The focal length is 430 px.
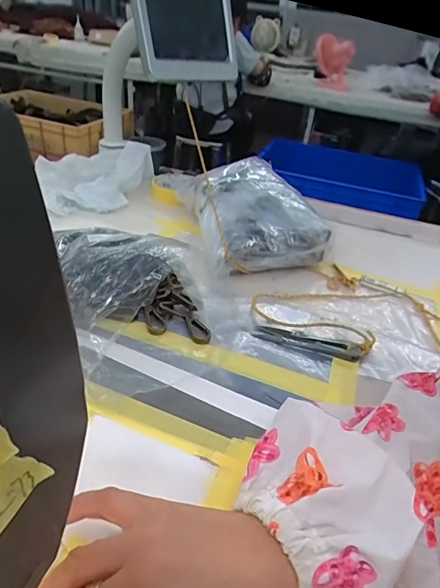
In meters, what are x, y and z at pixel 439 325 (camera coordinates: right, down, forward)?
(0.247, 0.035, 0.484)

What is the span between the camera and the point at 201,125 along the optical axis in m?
2.383

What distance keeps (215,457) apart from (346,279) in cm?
31.4

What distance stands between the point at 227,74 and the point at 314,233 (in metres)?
0.241

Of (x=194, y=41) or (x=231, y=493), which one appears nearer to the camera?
(x=231, y=493)

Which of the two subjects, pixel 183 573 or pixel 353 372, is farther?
pixel 353 372

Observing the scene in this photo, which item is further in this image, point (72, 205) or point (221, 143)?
point (221, 143)

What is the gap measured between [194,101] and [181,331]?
2.184m

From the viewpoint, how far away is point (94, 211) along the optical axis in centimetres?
65.5

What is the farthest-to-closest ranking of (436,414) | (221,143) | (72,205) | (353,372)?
(221,143) → (72,205) → (353,372) → (436,414)

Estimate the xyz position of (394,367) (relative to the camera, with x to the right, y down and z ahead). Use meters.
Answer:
(0.164, 0.069, 0.404)

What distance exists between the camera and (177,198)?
0.680 meters

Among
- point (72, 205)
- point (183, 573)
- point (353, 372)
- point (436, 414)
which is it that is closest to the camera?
point (183, 573)

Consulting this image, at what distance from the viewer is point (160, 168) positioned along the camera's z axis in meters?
0.783

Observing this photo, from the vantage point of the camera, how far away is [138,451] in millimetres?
306

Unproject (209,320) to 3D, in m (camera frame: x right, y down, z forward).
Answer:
(-0.010, 0.026, 0.429)

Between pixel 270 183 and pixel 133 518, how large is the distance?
1.484 ft

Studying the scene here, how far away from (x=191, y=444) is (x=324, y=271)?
32.8 cm

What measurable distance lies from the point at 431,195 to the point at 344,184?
2.402 ft

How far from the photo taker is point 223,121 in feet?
7.535

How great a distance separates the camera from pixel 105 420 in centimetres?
32.2

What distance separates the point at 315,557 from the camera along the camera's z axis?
19.5 cm

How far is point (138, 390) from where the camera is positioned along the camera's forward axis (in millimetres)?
348
